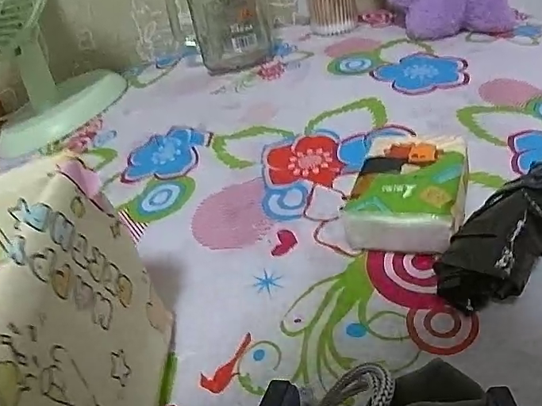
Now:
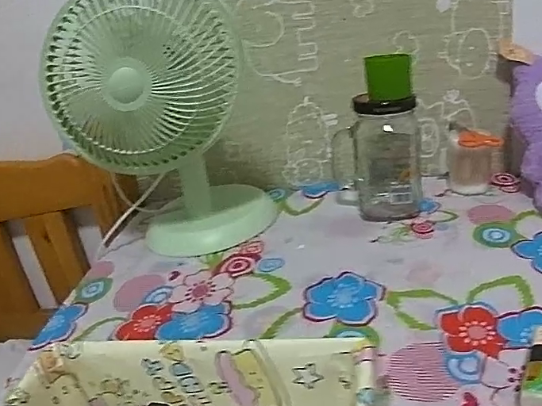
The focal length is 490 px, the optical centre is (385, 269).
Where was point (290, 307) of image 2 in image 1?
[110, 174]
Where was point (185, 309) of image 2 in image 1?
hidden
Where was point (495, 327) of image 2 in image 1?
[334, 152]
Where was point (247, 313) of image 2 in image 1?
hidden
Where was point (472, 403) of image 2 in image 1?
[289, 242]
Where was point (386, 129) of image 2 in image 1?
out of view
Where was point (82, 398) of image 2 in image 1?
out of view
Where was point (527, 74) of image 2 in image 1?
out of view
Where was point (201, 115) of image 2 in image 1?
out of view
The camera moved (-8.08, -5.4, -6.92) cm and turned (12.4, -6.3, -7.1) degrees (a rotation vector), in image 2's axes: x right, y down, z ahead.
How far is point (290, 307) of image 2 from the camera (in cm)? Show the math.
Same point in image 1: (110, 174)
Lens distortion: too large to triangulate
Depth ≈ 42.3 cm
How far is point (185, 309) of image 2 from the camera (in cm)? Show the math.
Same point in image 1: hidden, so can't triangulate
Depth ≈ 43.0 cm
